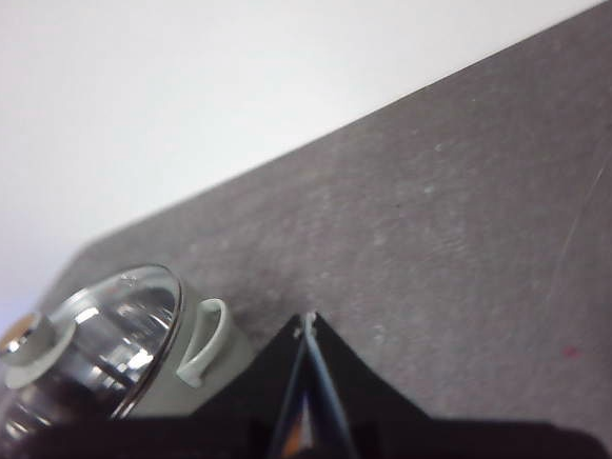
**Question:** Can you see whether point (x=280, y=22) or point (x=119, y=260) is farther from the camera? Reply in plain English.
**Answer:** Between point (x=280, y=22) and point (x=119, y=260), the object deeper in the scene is point (x=119, y=260).

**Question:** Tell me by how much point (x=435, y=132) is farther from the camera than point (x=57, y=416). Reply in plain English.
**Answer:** Subtracting the depth of point (x=57, y=416) from that of point (x=435, y=132) gives 7.0 in.

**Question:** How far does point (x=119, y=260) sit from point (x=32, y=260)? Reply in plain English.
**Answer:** Going straight from point (x=32, y=260) to point (x=119, y=260) covers 14.7 in.

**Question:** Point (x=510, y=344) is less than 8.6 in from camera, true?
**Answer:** nope

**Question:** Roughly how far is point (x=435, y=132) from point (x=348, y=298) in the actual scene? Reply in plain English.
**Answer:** Point (x=435, y=132) and point (x=348, y=298) are 11.1 in apart.

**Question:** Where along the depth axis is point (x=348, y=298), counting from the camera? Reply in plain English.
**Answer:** Measured from the camera, point (x=348, y=298) is 19.5 in away.

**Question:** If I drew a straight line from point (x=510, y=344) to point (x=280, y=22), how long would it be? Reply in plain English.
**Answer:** The distance separating point (x=510, y=344) and point (x=280, y=22) is roughly 22.9 in.

